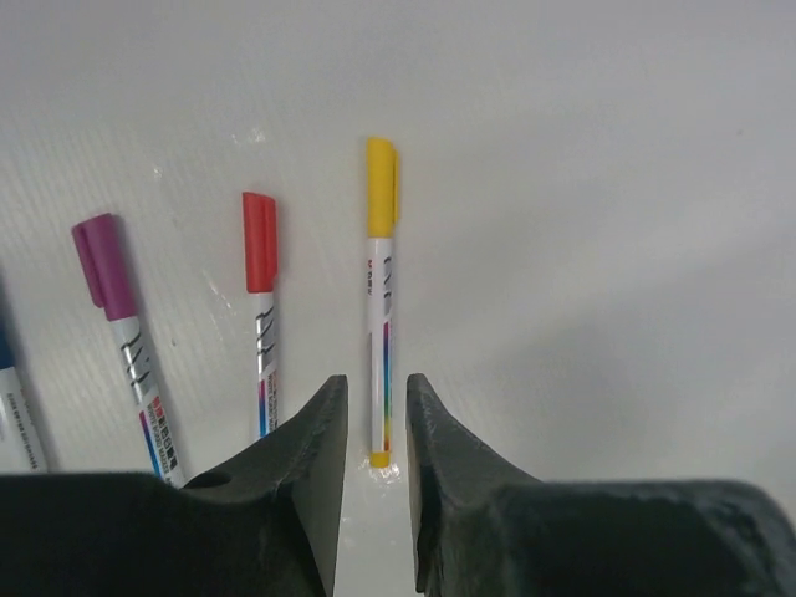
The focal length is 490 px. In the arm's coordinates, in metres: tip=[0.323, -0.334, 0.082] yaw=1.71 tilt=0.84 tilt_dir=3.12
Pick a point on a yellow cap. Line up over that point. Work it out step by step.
Yellow cap: pixel (382, 156)
Spot straight below the gripper: (357, 357)
Gap right in the picture ≈ 0.009 m
Gap up in the picture ≈ 0.086 m
Picture right, in the arm's axes = (cos(yaw), sin(yaw)) = (cos(1.71), sin(1.71)) = (-0.139, 0.990)
Picture up, in the arm's axes = (-sin(yaw), cos(yaw)) = (-0.990, -0.139)
Move = gap right × picture right + gap up × picture up = 0.009 × (-0.139, 0.990) + 0.086 × (-0.990, -0.139) = (-0.086, -0.003) m
Target = tip + move = (0.323, -0.334) + (-0.086, -0.003) = (0.237, -0.337) m
Length of the move = √((-0.086)² + (-0.003)²) = 0.086 m
Lined up to begin with (within 0.02 m)? 0.086 ≥ 0.02, so no
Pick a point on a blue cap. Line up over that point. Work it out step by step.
Blue cap: pixel (6, 357)
Spot straight below the gripper: (357, 357)
Gap right in the picture ≈ -0.136 m
Gap up in the picture ≈ 0.003 m
Picture right, in the arm's axes = (cos(yaw), sin(yaw)) = (cos(1.71), sin(1.71)) = (-0.139, 0.990)
Picture up, in the arm's axes = (-sin(yaw), cos(yaw)) = (-0.990, -0.139)
Move = gap right × picture right + gap up × picture up = -0.136 × (-0.139, 0.990) + 0.003 × (-0.990, -0.139) = (0.016, -0.135) m
Target = tip + move = (0.323, -0.334) + (0.016, -0.135) = (0.339, -0.469) m
Length of the move = √(0.016² + (-0.135)²) = 0.136 m
Lined up to begin with (within 0.02 m)? 0.136 ≥ 0.02, so no
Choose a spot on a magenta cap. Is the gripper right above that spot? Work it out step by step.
Magenta cap: pixel (95, 235)
Spot straight below the gripper: (357, 357)
Gap right in the picture ≈ -0.101 m
Gap up in the picture ≈ 0.050 m
Picture right, in the arm's axes = (cos(yaw), sin(yaw)) = (cos(1.71), sin(1.71)) = (-0.139, 0.990)
Picture up, in the arm's axes = (-sin(yaw), cos(yaw)) = (-0.990, -0.139)
Move = gap right × picture right + gap up × picture up = -0.101 × (-0.139, 0.990) + 0.050 × (-0.990, -0.139) = (-0.035, -0.107) m
Target = tip + move = (0.323, -0.334) + (-0.035, -0.107) = (0.288, -0.441) m
Length of the move = √((-0.035)² + (-0.107)²) = 0.113 m
Lined up (within 0.02 m)? 0.113 ≥ 0.02, so no
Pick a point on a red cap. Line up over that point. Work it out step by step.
Red cap: pixel (258, 205)
Spot straight below the gripper: (357, 357)
Gap right in the picture ≈ -0.042 m
Gap up in the picture ≈ 0.062 m
Picture right, in the arm's axes = (cos(yaw), sin(yaw)) = (cos(1.71), sin(1.71)) = (-0.139, 0.990)
Picture up, in the arm's axes = (-sin(yaw), cos(yaw)) = (-0.990, -0.139)
Move = gap right × picture right + gap up × picture up = -0.042 × (-0.139, 0.990) + 0.062 × (-0.990, -0.139) = (-0.056, -0.050) m
Target = tip + move = (0.323, -0.334) + (-0.056, -0.050) = (0.267, -0.384) m
Length of the move = √((-0.056)² + (-0.050)²) = 0.075 m
Lined up to begin with (within 0.02 m)? 0.075 ≥ 0.02, so no
